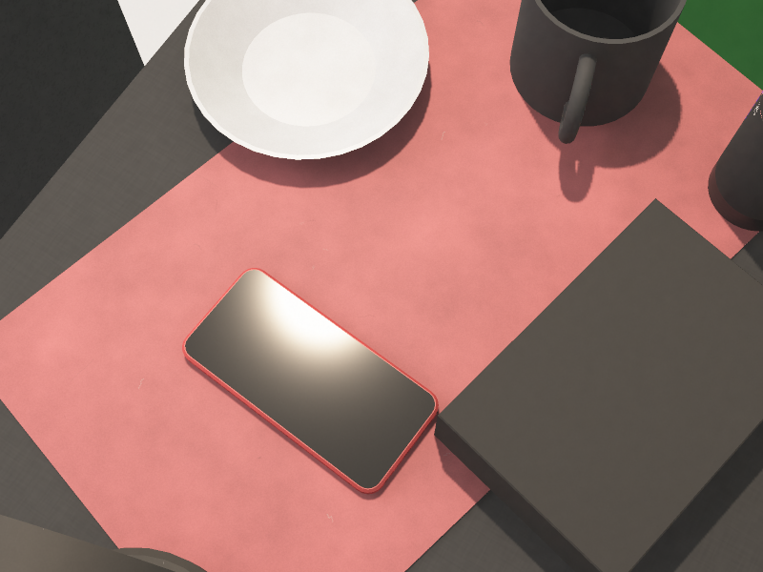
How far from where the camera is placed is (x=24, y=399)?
21.57 inches

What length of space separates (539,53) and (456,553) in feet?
0.947

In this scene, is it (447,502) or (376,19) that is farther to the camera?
(376,19)

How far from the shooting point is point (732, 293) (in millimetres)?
519

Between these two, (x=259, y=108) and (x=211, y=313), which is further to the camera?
(x=259, y=108)

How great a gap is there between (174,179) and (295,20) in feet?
0.445

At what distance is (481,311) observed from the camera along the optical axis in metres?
0.565

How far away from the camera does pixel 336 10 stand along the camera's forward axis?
2.090 feet

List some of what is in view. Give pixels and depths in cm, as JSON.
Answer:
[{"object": "phone", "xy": [311, 379], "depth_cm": 54.2}, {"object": "mug", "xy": [587, 58], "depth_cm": 53.8}]

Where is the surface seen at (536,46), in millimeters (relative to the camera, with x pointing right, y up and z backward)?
(91, 140, -565)

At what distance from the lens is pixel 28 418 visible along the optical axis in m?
0.544

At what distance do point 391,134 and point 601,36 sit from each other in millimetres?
154

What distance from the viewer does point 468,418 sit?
0.495 meters

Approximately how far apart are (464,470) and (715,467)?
13.1 centimetres

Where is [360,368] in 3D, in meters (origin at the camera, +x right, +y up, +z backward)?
(-0.012, -0.047, -0.545)

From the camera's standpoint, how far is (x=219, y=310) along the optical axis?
558 millimetres

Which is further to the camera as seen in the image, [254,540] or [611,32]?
[611,32]

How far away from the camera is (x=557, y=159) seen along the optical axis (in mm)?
602
